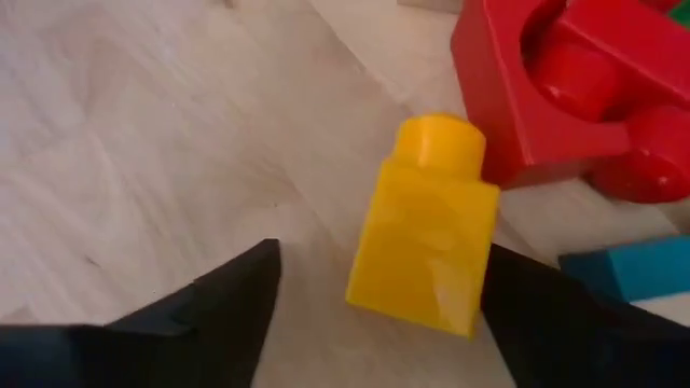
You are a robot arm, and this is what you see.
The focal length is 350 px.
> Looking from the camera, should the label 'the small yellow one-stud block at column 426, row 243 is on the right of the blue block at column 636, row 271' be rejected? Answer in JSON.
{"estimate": "yes"}
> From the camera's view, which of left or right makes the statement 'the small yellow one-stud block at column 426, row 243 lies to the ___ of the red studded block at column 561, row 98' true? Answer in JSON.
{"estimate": "left"}
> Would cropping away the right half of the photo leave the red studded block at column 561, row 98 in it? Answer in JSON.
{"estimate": "no"}
